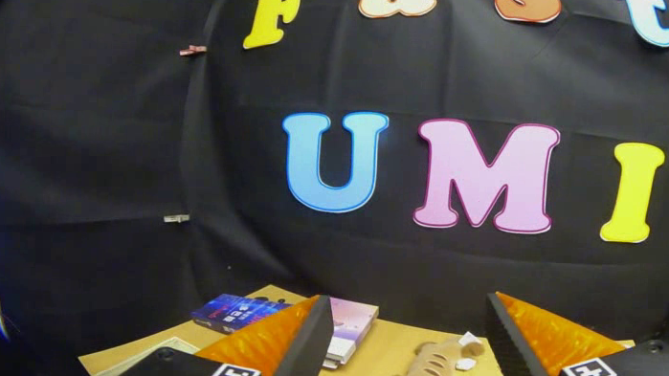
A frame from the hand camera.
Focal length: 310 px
the small tan plush toy at (427, 374) z-depth (centimeters): 49
nearer item, the spot at (400, 45) vs the spot at (341, 289): spot at (400, 45)
nearer to lens (the spot at (644, 24) / the spot at (357, 5)): spot at (644, 24)
the spot at (643, 184) camera range (centimeters): 49
farther-by the spot at (302, 195) vs the spot at (519, 15) (centimeters): 37
